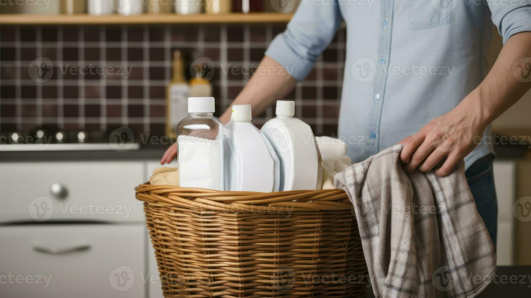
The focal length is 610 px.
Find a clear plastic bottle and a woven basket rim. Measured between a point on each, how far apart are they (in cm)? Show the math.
Clear plastic bottle: at (200, 146), depth ≈ 113.0 cm
Woven basket rim: at (243, 199), depth ≈ 103.6 cm
Difference across the image ≈ 12.3 cm
Depth difference = 113.0 - 103.6 = 9.4 cm
Distance = sqrt(difference across the image^2 + depth difference^2) = sqrt(12.3^2 + 9.4^2) = 15.5 cm
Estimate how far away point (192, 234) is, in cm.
107.5
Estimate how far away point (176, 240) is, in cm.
109.7
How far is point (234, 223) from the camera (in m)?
1.051
